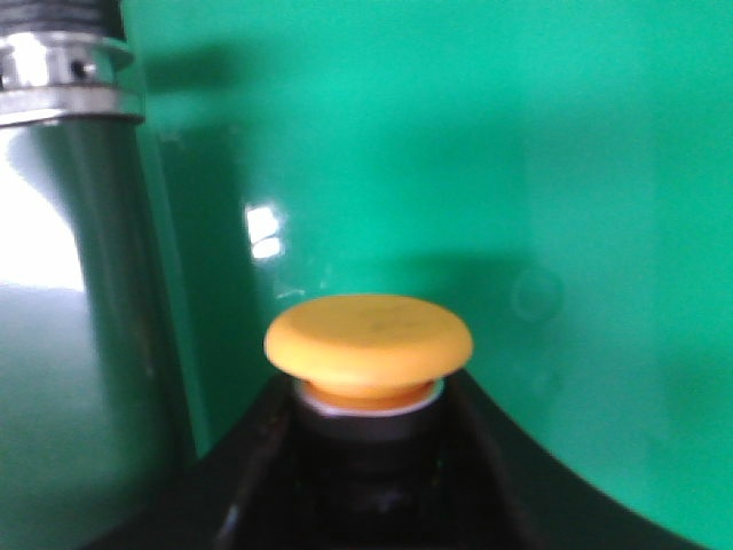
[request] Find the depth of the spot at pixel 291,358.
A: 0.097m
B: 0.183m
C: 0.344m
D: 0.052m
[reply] A: 0.097m
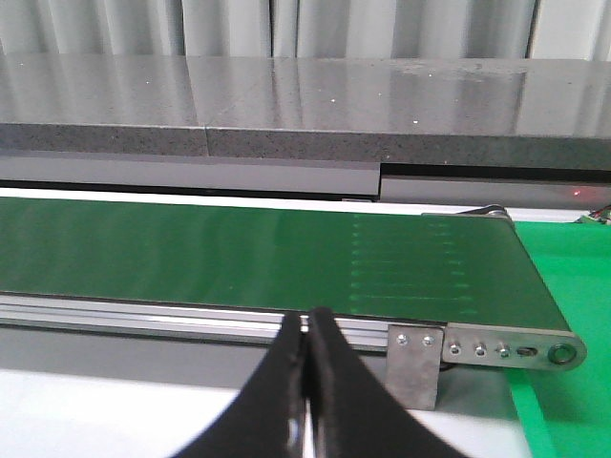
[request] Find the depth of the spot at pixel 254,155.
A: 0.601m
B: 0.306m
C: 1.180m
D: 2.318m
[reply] A: 0.601m
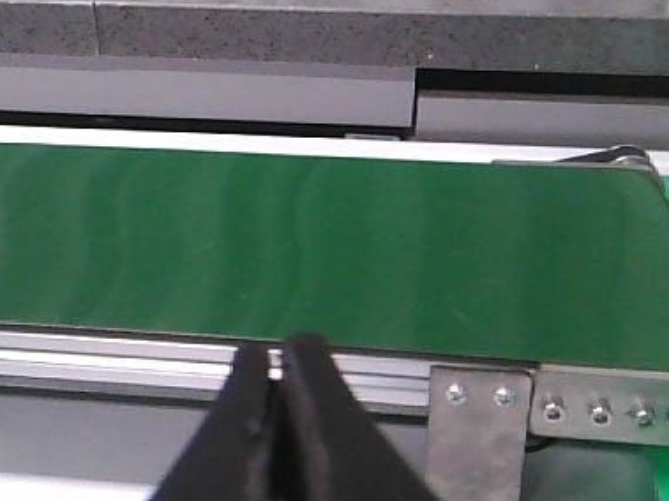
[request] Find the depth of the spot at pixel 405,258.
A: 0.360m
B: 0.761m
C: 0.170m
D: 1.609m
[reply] A: 0.360m
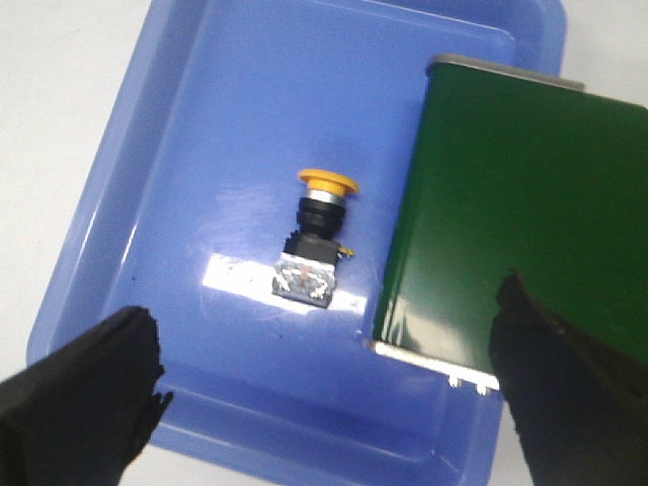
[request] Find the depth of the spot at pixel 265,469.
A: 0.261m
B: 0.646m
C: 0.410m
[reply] A: 0.261m
